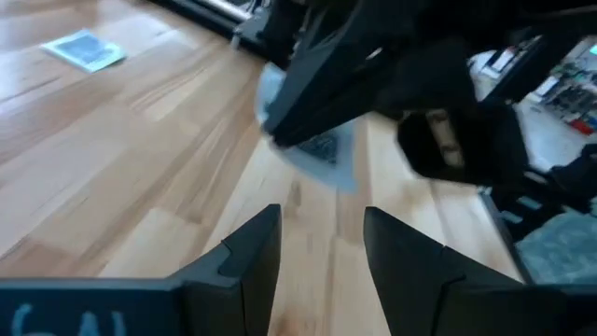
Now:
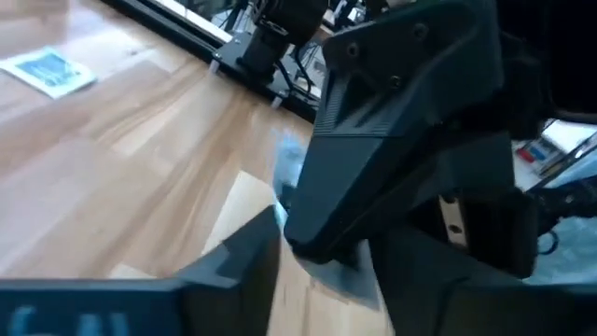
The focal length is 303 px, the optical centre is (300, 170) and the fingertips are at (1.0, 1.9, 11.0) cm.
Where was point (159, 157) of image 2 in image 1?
[187, 120]
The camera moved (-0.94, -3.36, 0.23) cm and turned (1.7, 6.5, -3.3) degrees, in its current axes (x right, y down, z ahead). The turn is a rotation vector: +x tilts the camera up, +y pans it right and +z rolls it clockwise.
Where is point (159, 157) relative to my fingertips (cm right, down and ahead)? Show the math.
Match in image 1: (187, 120)
Lens distortion: small
Without the rotation = (187, 120) rotated by (-1.7, -6.5, 3.3) degrees = (150, 119)
Shift in y = 119 - 157 = -38 px
Pixels from centre = 119 - 170 = -51 px
Depth = (focal length * move down - pixels from centre * move ahead) / shift = (303 * (-3.36) - (-51) * 0.23) / (-38) = (-1018.08 - (-11.73)) / (-38) = -1006.35 / (-38) = 26.5 cm
Right of the camera = (x - centre x) * depth / focal length = (159 - 300) * 26.5 / 303 = -12.3 cm
Down from the camera = (y - centre y) * depth / focal length = (157 - 170) * 26.5 / 303 = -1.1 cm
From the fingertips = (right, down, depth) - fingertips = (-12.3, -1.1, 26.5) - (1.0, 1.9, 11.0) = (-13.3, -3.0, 15.5) cm
Would closing now pinch that exact spot? no
